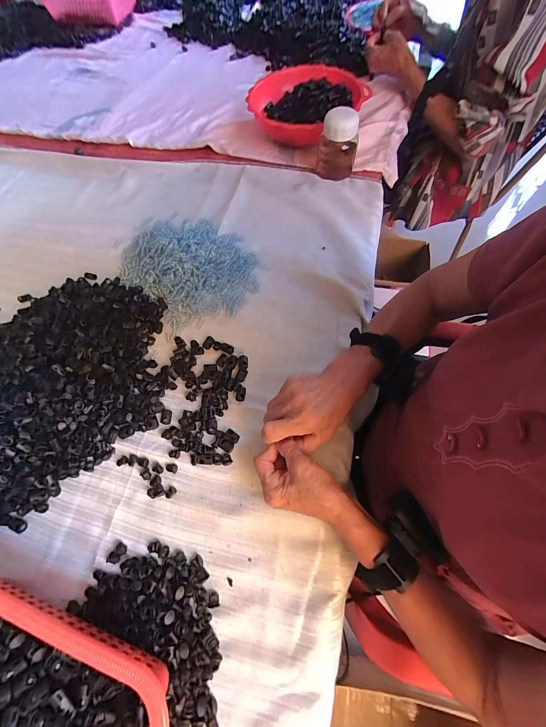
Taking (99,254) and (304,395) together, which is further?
(99,254)

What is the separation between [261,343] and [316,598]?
31.9 centimetres

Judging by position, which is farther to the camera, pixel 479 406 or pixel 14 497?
pixel 14 497

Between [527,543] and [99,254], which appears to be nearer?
[527,543]

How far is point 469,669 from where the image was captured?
252 mm

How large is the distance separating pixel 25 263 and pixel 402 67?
0.951 metres

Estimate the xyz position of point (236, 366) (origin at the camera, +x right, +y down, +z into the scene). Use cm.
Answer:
(-5.6, 0.4, 43.9)

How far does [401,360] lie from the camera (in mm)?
418

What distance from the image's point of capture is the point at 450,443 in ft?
0.907

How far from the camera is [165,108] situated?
73.0 centimetres

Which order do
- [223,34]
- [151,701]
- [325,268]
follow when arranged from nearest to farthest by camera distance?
1. [151,701]
2. [325,268]
3. [223,34]

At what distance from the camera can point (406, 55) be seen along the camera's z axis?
69.8 cm

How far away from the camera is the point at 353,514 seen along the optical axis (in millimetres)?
301

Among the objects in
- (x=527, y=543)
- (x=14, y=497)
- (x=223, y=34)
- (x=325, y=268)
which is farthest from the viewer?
(x=223, y=34)

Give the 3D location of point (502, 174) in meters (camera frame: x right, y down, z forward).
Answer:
(0.582, -0.484, 0.777)

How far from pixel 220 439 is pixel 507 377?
30.9 centimetres

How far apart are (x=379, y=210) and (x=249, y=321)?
0.363 m

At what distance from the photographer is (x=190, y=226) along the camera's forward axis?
558mm

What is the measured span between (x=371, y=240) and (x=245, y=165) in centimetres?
33.9

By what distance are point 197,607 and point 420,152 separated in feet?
3.574

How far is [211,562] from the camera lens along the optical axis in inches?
13.41

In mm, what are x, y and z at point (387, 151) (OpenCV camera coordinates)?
(253, -475, 673)

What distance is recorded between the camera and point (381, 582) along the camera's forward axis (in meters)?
0.291
